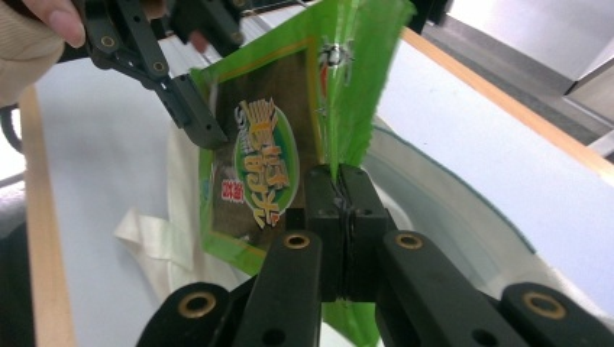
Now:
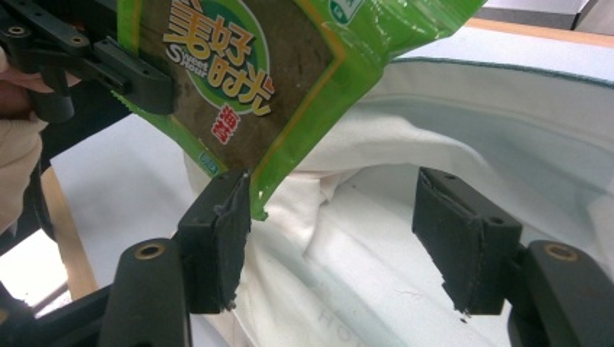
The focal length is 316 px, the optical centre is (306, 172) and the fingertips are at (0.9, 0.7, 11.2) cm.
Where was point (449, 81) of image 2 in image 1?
[409, 162]
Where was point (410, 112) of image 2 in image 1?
[376, 167]
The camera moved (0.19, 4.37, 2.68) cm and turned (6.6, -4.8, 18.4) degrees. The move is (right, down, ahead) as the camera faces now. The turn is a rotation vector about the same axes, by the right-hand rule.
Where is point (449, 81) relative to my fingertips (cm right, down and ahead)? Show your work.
Same point in image 1: (409, 162)
Lens distortion: small
With the camera's turn undone = (409, 162) rotated by (-6.6, 4.8, -18.4) degrees = (435, 161)
Shift in y = 161 - 81 = 80 px
Pixels from centre = 161 - 172 = -11 px
Depth = (focal length × move down - pixels from centre × move ahead) / shift = (316 × 4.37 - (-11) × 2.68) / 80 = (1380.92 - (-29.48)) / 80 = 1410.4 / 80 = 17.6 cm
Right of the camera = (x - centre x) × depth / focal length = (449 - 306) × 17.6 / 316 = 8.0 cm
Down from the camera = (y - centre y) × depth / focal length = (81 - 172) × 17.6 / 316 = -5.1 cm
From the fingertips = (right, down, depth) - fingertips = (8.0, -5.1, 17.6) - (0.9, 0.7, 11.2) = (7.1, -5.8, 6.4) cm
If I closed now, would that point be between the fingertips? no
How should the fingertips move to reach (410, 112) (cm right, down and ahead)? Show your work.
Same point in image 1: (376, 167)
Lens distortion: small
With the camera's turn undone = (376, 167) rotated by (-6.6, 4.8, -18.4) degrees = (405, 176)
Shift in y = 176 - 112 = 64 px
Pixels from centre = 176 - 172 = 4 px
Depth = (focal length × move down - pixels from centre × move ahead) / shift = (316 × 4.37 - 4 × 2.68) / 64 = (1380.92 - 10.72) / 64 = 1370.2 / 64 = 21.4 cm
Right of the camera = (x - centre x) × depth / focal length = (410 - 306) × 21.4 / 316 = 7.0 cm
Down from the camera = (y - centre y) × depth / focal length = (112 - 172) × 21.4 / 316 = -4.1 cm
From the fingertips = (right, down, depth) - fingertips = (7.0, -4.1, 21.4) - (0.9, 0.7, 11.2) = (6.1, -4.8, 10.2) cm
If I closed now, would that point be between the fingertips? no
